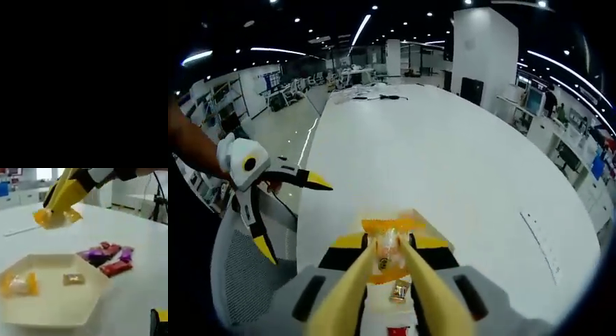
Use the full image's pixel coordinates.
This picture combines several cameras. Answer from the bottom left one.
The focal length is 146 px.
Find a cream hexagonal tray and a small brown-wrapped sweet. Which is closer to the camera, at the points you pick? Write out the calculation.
Cream hexagonal tray: at (76, 312), depth ≈ 23.0 cm
Small brown-wrapped sweet: at (74, 280), depth ≈ 29.7 cm
Compare the depths: 23.0 < 29.7
Answer: cream hexagonal tray
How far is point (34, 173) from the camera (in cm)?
534.2
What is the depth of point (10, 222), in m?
0.738
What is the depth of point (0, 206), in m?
2.221
